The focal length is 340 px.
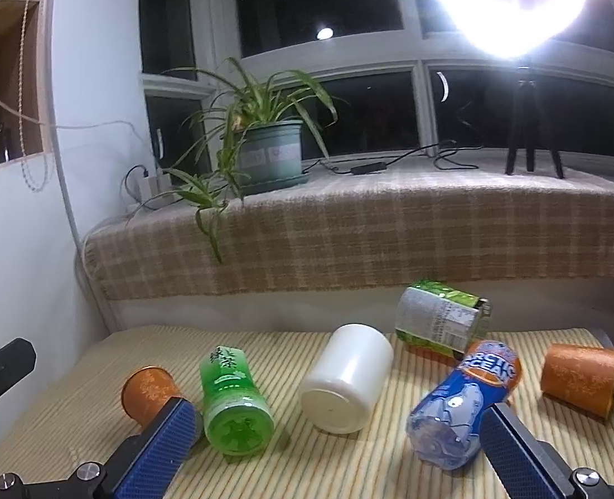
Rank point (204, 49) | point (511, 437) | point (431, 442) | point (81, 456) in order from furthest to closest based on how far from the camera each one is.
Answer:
point (204, 49) > point (81, 456) > point (431, 442) > point (511, 437)

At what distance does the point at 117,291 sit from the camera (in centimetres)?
61.3

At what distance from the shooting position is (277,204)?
1.541 feet

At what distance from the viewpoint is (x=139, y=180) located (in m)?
0.762

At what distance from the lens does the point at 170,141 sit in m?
1.000

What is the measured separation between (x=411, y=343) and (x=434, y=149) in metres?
0.910

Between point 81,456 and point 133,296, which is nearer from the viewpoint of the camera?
point 81,456

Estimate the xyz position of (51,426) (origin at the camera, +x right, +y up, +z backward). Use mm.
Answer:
(-378, -232, -344)

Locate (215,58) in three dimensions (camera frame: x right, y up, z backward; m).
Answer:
(-0.361, 0.747, -1.155)

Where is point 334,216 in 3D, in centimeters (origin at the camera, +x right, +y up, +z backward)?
(3.6, 4.3, -44.8)

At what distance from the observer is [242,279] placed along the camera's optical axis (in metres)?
0.522

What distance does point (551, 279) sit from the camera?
0.390m

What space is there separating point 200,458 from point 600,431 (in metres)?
0.406

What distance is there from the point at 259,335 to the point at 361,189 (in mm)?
263

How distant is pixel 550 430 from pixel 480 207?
0.276 metres

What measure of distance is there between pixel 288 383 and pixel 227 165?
0.953 feet

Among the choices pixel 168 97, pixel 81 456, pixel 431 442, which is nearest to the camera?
pixel 431 442

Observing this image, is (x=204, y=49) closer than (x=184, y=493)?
No

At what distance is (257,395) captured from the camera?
30.3 cm

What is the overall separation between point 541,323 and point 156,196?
0.813 metres

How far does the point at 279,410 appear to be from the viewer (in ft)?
1.136

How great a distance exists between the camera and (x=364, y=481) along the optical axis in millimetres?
237
